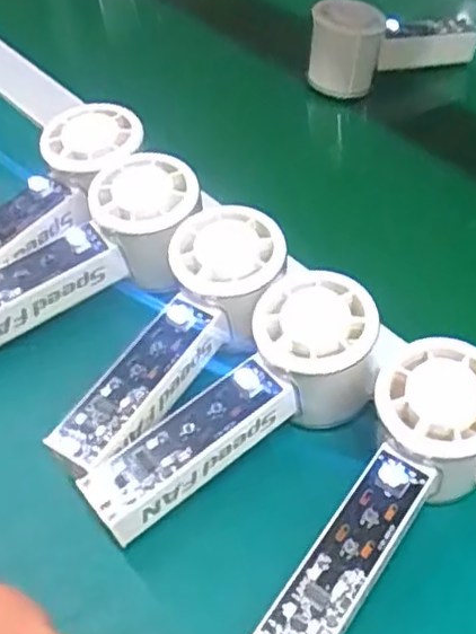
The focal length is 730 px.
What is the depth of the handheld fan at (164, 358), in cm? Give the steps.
Edges: (250, 208), (78, 477)
Physical size ≈ 15.5 cm
Size in the image = √((250 − 78)² + (477 − 208)²) = 319 px
Distance from the camera = focal length × physical size / size in the image = 730 × 15.5 / 319 = 35.5 cm
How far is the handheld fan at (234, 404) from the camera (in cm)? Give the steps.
Edges: (118, 545), (368, 296)
Physical size ≈ 15.9 cm
Size in the image = √((368 − 118)² + (545 − 296)²) = 353 px
Distance from the camera = focal length × physical size / size in the image = 730 × 15.9 / 353 = 32.9 cm
